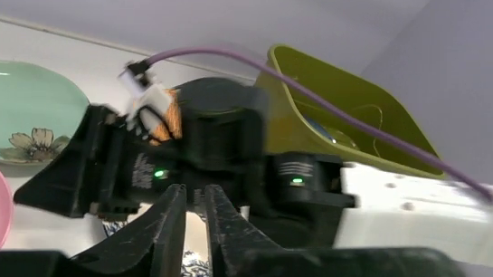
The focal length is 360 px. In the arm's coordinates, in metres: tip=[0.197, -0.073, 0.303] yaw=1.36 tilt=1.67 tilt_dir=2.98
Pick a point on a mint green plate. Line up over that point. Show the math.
Mint green plate: at (17, 112)
Where the gripper would land: below the picture
Offset right in the picture ~ -0.149 m
Offset up in the picture ~ 0.292 m
Picture right, in the arm's axes = (cos(yaw), sin(yaw)) = (cos(1.36), sin(1.36)) = (0.209, 0.978)
Picture up, in the arm's axes = (-sin(yaw), cos(yaw)) = (-0.978, 0.209)
Move = offset right * picture right + offset up * picture up = -0.149 * (0.209, 0.978) + 0.292 * (-0.978, 0.209) = (-0.317, -0.085) m
Target = tip + move = (0.197, -0.073) + (-0.317, -0.085) = (-0.120, -0.158) m
Length of the move = sqrt((-0.317)**2 + (-0.085)**2) = 0.328 m
Lined up before moving (within 0.02 m)? 0.328 >= 0.02, so no
